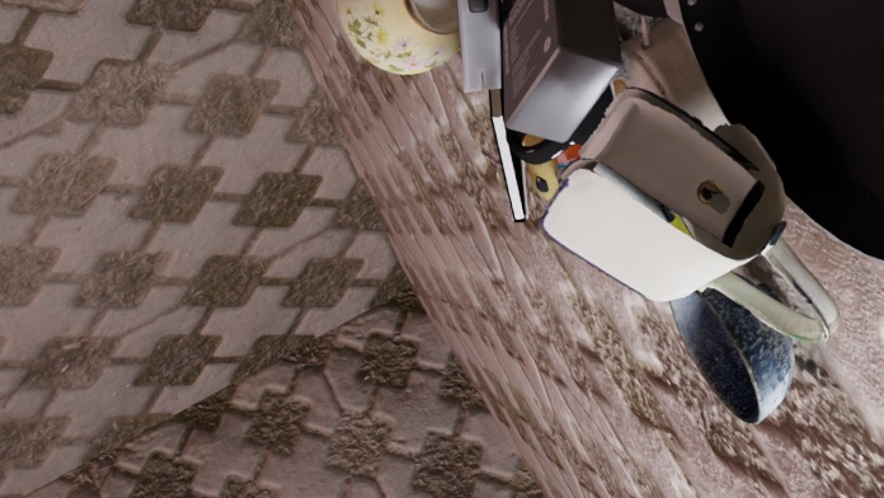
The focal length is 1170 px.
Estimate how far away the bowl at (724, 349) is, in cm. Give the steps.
Endpoints: (672, 301), (778, 407)
Actual size ≈ 10.6 cm
Size in pixels = sqrt((778 - 672)^2 + (407 - 301)^2) = 150 px
Depth = focal length * actual size / size in pixels = 1170 * 10.6 / 150 = 82.7 cm
